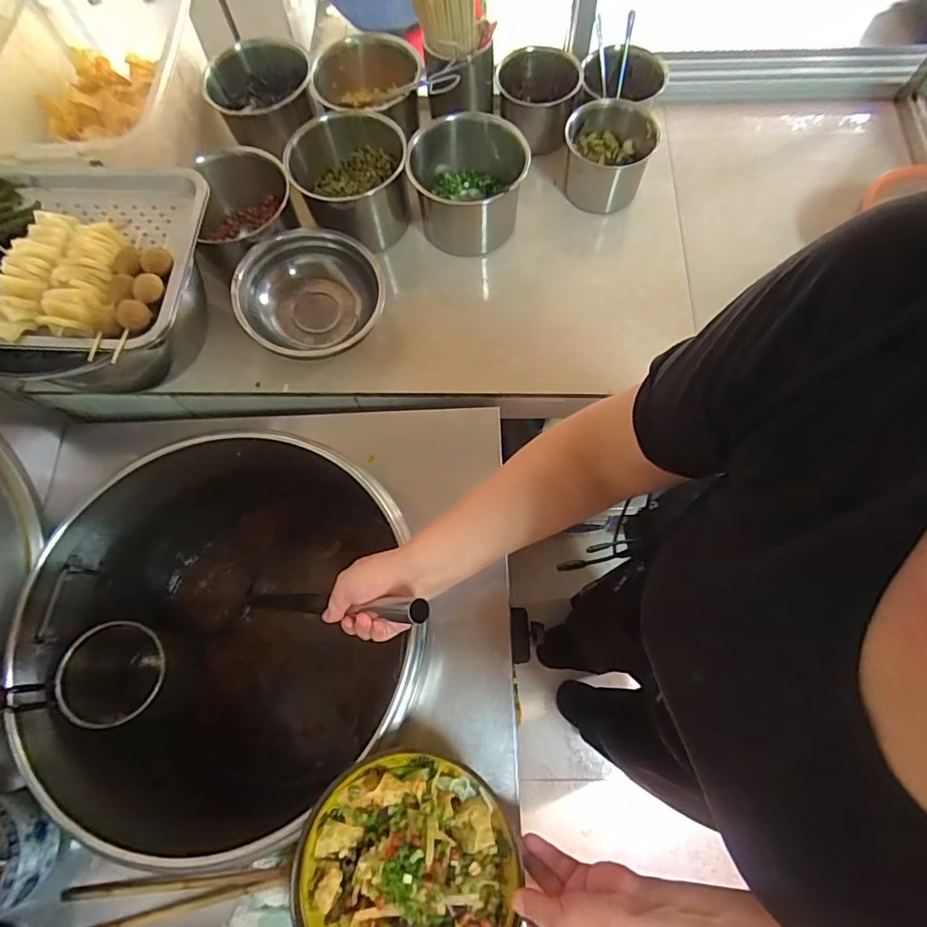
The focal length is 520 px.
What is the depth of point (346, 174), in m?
0.735
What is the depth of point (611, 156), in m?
0.777
